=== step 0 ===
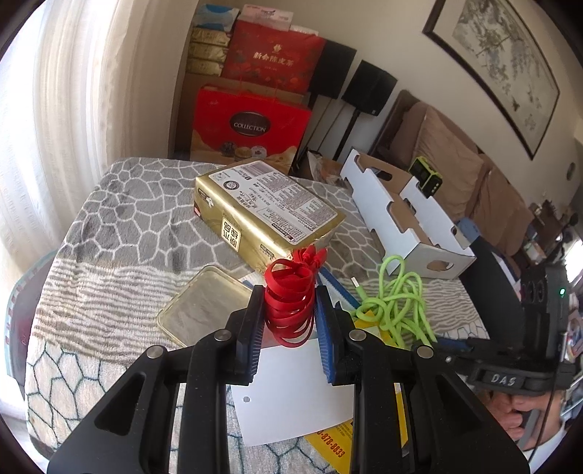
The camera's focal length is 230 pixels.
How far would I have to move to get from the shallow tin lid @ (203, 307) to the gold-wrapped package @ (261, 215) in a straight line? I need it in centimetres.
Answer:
9
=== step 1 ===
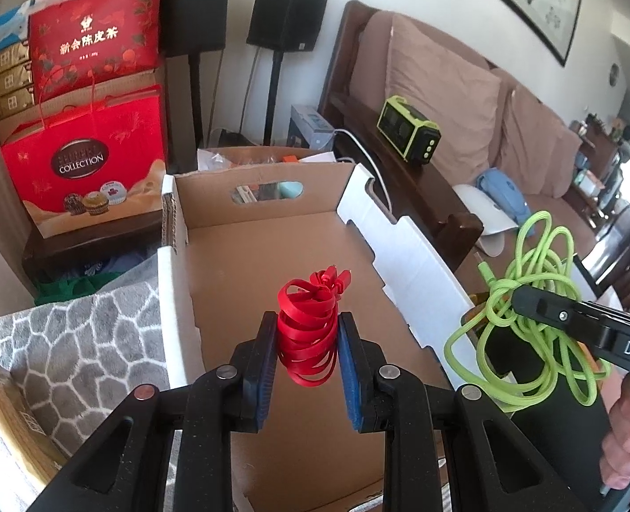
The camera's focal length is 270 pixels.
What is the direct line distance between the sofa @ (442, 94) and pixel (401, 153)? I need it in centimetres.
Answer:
40
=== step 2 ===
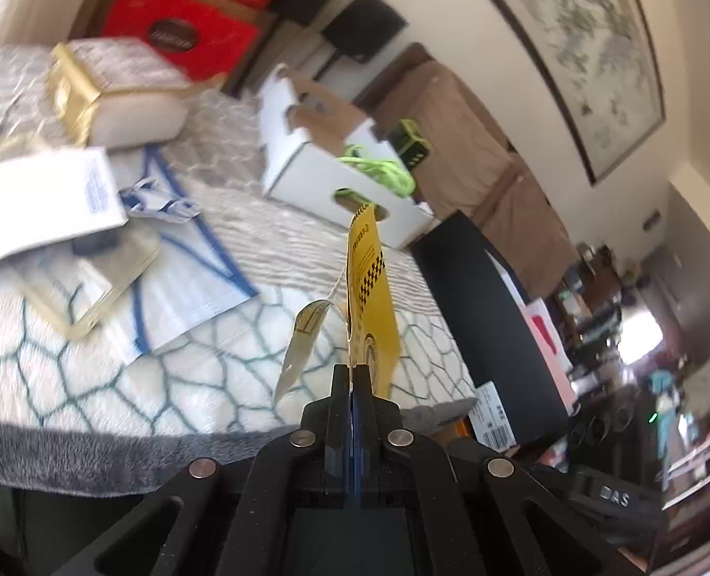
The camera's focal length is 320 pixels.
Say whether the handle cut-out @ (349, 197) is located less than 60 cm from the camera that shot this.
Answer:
Yep
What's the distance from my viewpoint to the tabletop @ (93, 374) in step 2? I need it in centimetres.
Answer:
10
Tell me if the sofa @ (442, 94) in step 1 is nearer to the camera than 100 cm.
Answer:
Yep
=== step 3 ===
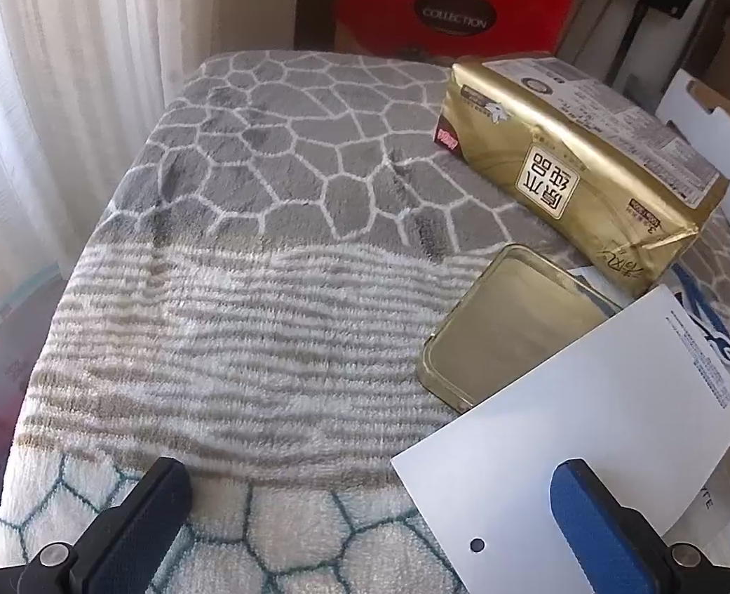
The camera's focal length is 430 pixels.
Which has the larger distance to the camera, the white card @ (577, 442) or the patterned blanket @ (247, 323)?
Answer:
patterned blanket
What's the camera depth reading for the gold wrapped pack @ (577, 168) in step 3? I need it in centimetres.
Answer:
16
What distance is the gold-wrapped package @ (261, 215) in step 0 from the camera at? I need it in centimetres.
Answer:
20
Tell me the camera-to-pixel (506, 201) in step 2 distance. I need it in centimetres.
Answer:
136
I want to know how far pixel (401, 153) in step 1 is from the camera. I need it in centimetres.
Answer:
48
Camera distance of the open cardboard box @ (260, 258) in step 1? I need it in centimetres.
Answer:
23
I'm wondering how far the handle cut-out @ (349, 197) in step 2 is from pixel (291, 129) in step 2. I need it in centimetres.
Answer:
8
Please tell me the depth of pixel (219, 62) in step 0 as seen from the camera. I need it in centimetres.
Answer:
50
